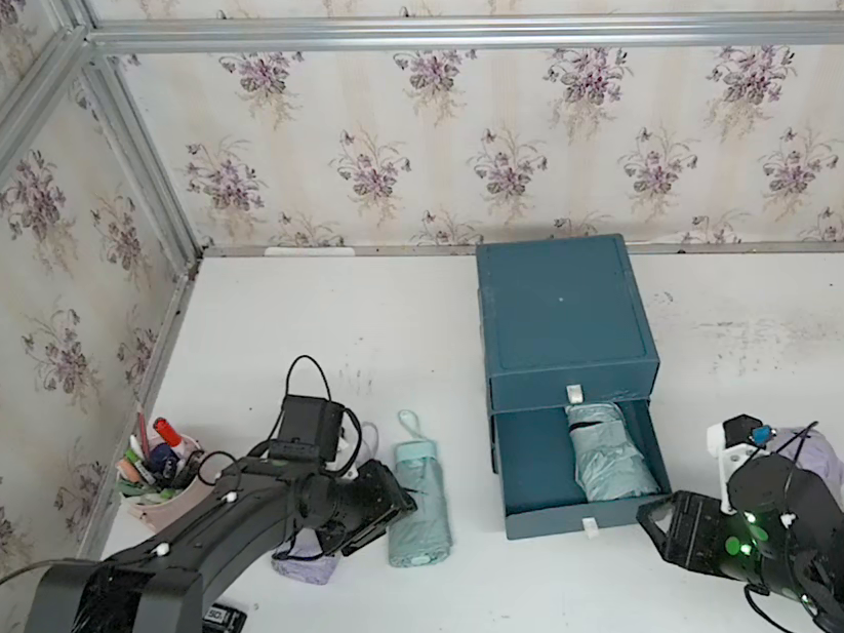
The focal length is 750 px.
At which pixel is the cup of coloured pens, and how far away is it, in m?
(154, 452), 0.878 m
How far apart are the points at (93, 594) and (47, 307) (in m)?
0.582
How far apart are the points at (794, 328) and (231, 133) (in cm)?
88.8
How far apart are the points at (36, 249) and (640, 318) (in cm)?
72.5
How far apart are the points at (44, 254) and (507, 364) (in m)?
0.588
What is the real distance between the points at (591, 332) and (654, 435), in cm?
14.1
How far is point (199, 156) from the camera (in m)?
1.128
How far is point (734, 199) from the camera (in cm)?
121.9
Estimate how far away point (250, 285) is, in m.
1.193
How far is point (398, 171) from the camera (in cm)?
116.4
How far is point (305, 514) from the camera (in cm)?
67.6
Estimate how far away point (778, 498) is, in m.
0.553
